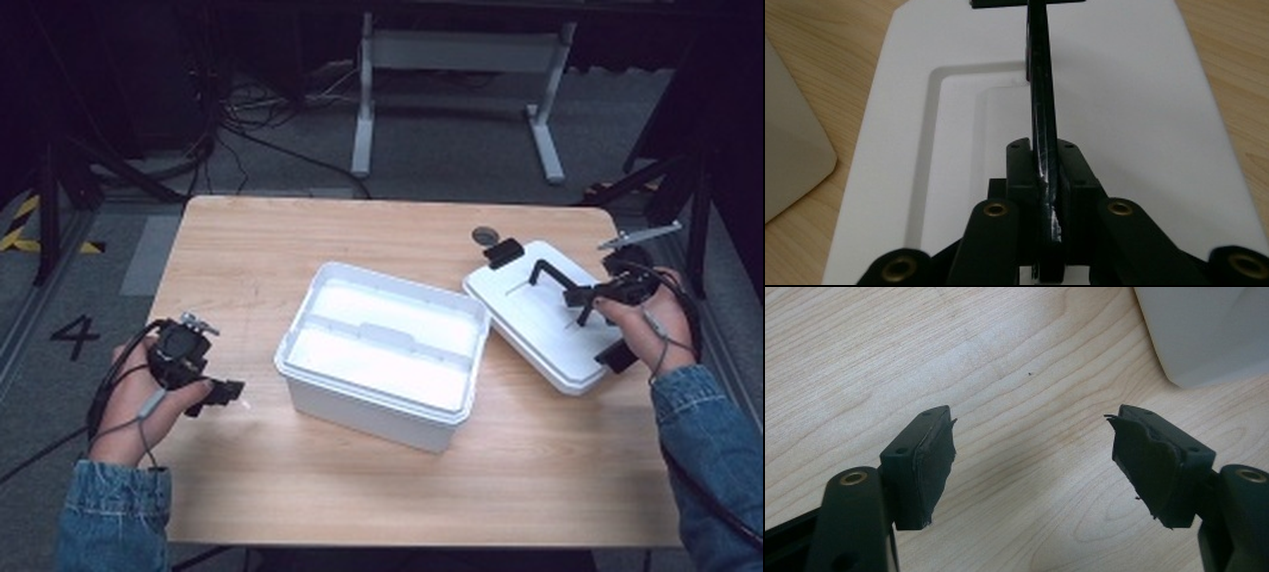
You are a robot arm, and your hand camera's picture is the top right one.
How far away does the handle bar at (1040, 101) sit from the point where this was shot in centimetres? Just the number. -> 9.7
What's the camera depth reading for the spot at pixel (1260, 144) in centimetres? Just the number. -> 18.8
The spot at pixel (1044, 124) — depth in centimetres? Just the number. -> 9.4
